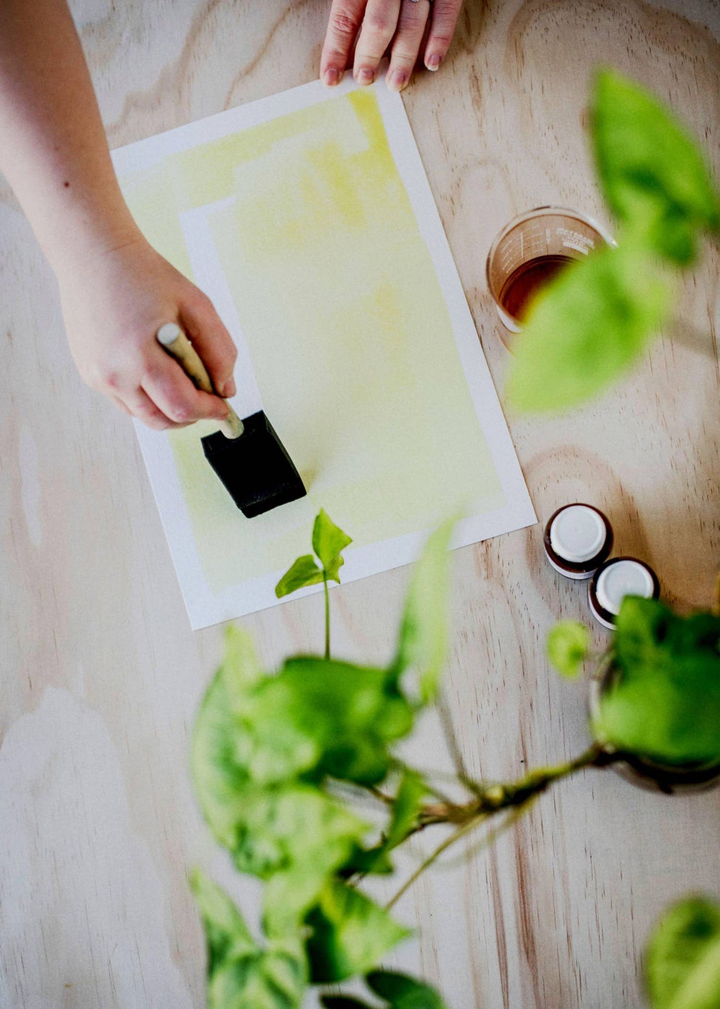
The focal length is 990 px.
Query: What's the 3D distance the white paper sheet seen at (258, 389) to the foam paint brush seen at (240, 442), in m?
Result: 0.056
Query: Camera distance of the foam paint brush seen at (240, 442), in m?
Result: 0.574
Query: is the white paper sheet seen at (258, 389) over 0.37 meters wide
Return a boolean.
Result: False
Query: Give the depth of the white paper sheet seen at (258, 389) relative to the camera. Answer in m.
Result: 0.617
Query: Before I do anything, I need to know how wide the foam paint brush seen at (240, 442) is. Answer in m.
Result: 0.042
